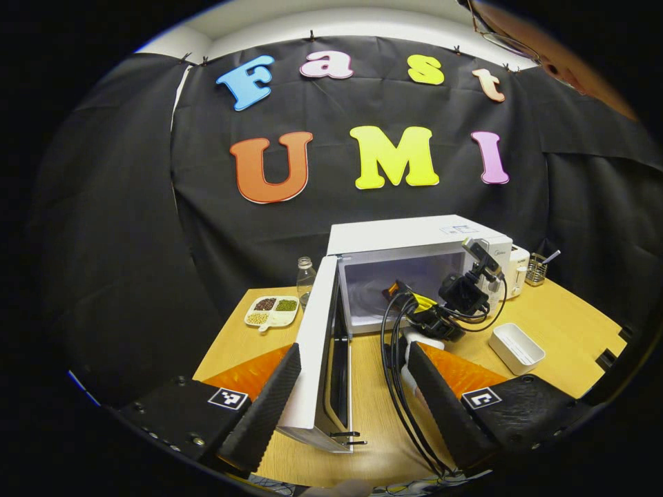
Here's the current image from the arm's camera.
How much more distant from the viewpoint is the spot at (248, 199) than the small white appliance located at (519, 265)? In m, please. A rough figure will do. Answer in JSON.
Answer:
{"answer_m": 0.31}
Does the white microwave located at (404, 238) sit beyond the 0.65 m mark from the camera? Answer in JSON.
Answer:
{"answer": false}
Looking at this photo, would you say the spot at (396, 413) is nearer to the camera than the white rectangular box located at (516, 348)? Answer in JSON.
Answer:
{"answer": true}
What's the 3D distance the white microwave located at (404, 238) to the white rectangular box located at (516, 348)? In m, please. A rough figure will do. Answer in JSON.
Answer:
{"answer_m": 0.38}
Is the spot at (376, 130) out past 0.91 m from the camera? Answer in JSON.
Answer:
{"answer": false}
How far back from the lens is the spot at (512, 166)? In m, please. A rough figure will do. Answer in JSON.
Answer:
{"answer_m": 0.69}
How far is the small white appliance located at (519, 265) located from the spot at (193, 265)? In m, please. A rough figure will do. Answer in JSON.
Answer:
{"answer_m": 1.06}
